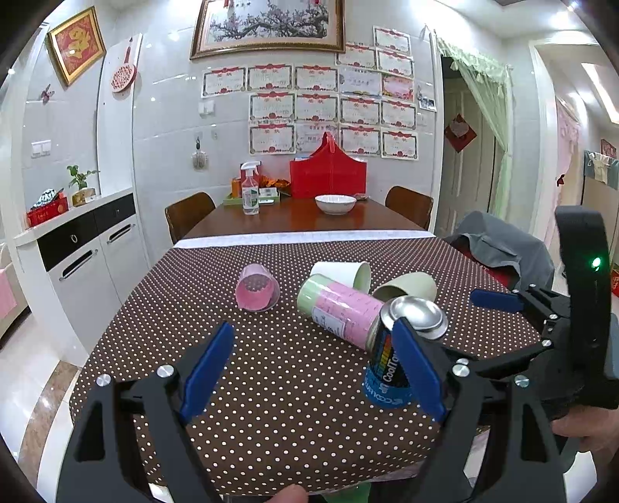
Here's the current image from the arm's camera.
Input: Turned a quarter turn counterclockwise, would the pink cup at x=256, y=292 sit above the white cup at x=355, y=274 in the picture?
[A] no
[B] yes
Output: A
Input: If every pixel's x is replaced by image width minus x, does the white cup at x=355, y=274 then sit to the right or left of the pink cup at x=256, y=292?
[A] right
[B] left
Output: B
